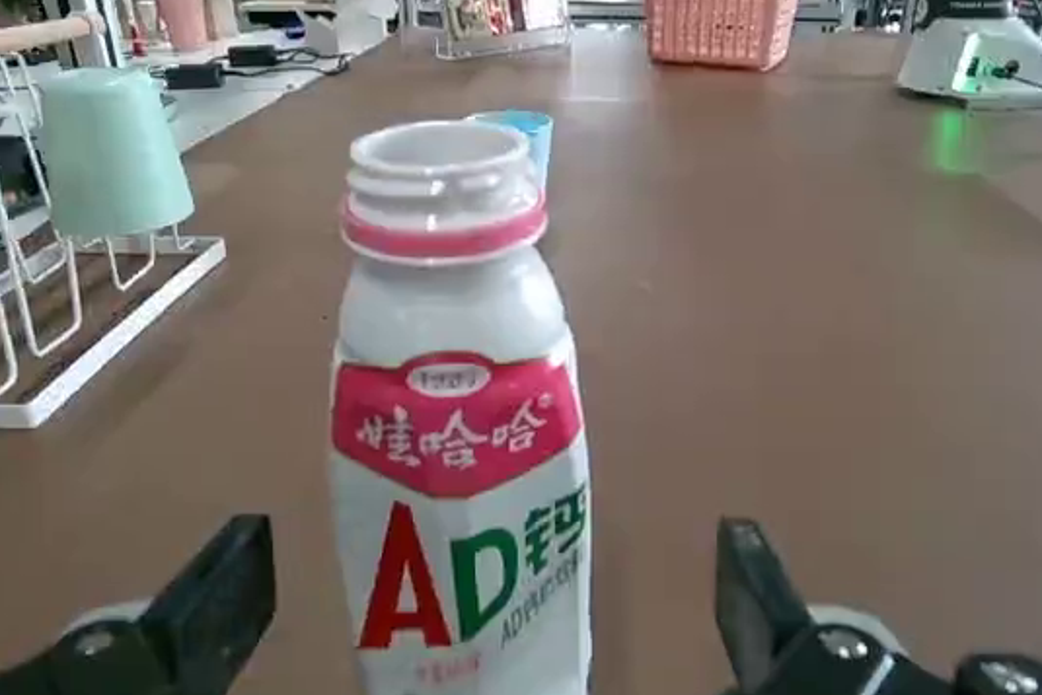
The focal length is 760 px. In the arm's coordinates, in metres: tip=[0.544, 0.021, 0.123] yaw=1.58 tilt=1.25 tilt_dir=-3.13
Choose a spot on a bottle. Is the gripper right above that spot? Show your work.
Bottle: at (456, 429)
Going straight down, the gripper lands at: (501, 528)
Gap right in the image ≈ -0.006 m
Gap up in the image ≈ -0.004 m
Image right, in the arm's axes = (cos(yaw), sin(yaw)) = (cos(1.58), sin(1.58)) = (-0.009, 1.000)
Image up, in the arm's axes = (-sin(yaw), cos(yaw)) = (-1.000, -0.009)
Move = gap right × image right + gap up × image up = -0.006 × (-0.009, 1.000) + (-0.004) × (-1.000, -0.009) = (0.004, -0.006) m
Goal = tip + move = (0.544, 0.021) + (0.004, -0.006) = (0.548, 0.015) m
Length of the move = √(0.004² + (-0.006)²) = 0.007 m
Lined up (within 0.02 m)? 0.007 < 0.02, so yes
